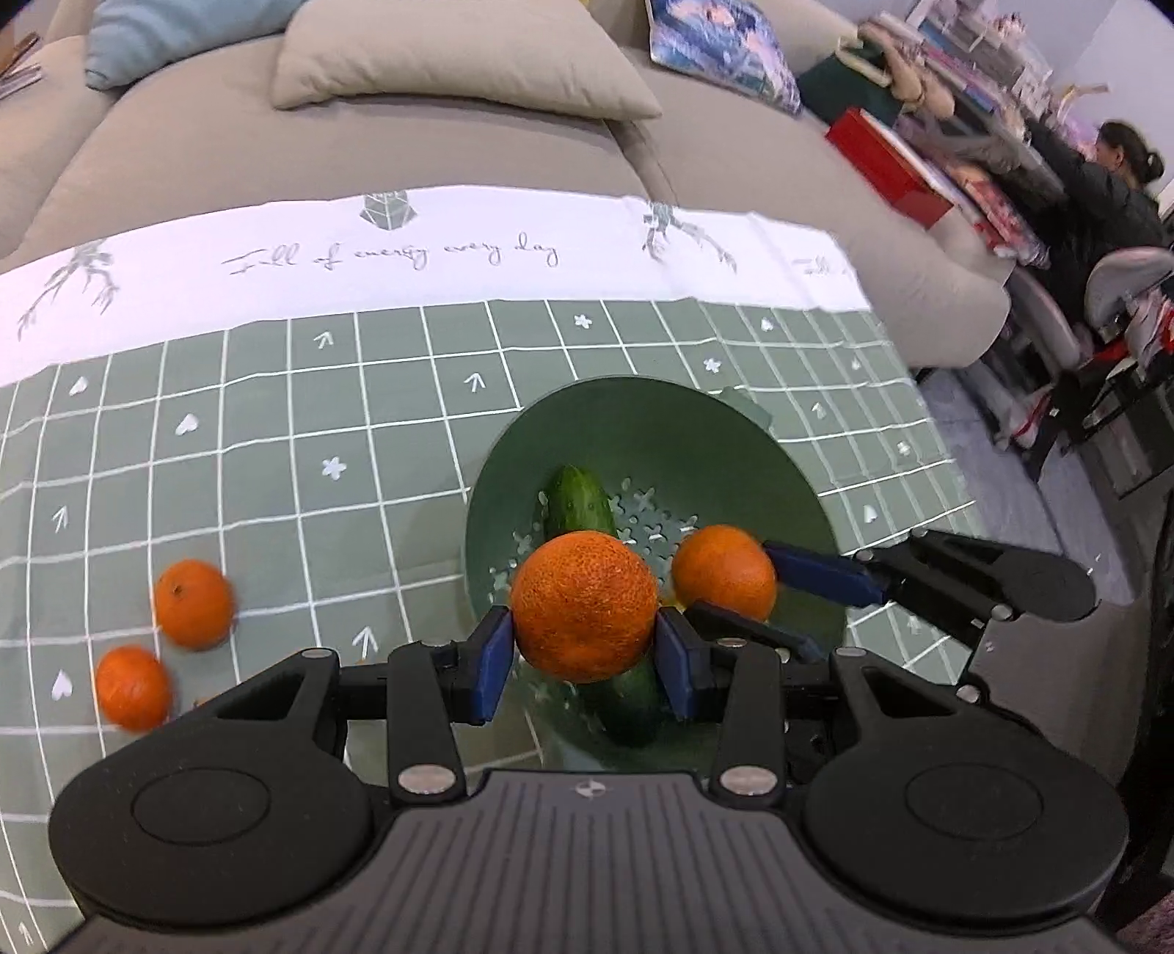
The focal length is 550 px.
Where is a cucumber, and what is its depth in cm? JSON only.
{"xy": [577, 501], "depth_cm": 28.8}
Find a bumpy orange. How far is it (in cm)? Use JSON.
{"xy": [193, 594], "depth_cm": 20.3}
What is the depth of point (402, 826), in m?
0.051
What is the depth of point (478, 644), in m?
0.117
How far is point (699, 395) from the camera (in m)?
0.290
